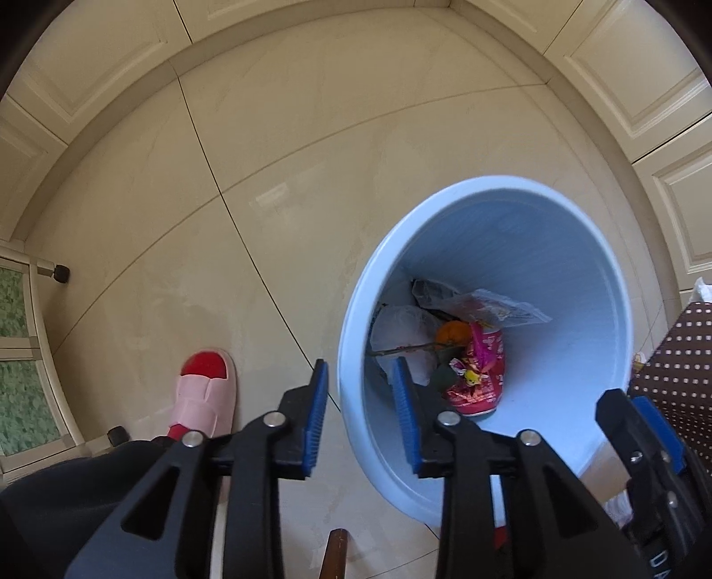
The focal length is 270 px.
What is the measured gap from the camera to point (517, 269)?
0.762 feet

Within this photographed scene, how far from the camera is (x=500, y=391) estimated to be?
0.282 meters

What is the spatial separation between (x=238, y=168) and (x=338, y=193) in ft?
0.622

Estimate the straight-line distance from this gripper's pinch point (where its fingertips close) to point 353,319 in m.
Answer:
0.024

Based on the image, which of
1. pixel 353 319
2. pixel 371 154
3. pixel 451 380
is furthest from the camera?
pixel 371 154

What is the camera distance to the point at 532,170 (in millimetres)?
445

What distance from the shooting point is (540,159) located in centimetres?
45.1

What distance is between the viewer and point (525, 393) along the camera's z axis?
254mm

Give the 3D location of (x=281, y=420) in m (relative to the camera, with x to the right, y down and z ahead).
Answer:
(-0.024, 0.039, 0.079)

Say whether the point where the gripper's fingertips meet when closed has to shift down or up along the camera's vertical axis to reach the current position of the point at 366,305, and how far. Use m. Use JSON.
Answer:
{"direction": "up", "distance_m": 0.031}

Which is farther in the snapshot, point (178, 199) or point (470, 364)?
point (178, 199)

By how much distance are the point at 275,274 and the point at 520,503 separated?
40.1 centimetres

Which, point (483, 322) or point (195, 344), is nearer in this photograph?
point (483, 322)

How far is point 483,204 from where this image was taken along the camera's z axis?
161mm

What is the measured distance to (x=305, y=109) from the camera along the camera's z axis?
43.1 cm

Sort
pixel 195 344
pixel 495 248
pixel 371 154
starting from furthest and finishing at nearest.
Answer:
pixel 371 154, pixel 195 344, pixel 495 248

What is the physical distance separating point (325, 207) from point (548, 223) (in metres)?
0.329

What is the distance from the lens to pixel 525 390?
0.256 m

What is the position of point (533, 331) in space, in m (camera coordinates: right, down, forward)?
(0.196, 0.037, 0.261)

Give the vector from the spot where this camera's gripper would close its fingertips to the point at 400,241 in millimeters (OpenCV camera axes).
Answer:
(22, -64, 9)

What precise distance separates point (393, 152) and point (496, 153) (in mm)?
218

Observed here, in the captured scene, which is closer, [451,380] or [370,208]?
[451,380]

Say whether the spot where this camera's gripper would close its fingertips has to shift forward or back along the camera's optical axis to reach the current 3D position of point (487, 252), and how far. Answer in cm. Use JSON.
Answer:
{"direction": "forward", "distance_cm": 10.4}

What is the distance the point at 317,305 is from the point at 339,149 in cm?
26.9

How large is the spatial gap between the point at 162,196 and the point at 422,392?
55.5cm

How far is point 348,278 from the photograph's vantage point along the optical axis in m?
0.406

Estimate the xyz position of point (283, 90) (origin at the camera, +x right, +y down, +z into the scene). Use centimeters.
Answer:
(-15.5, -43.0, 43.4)
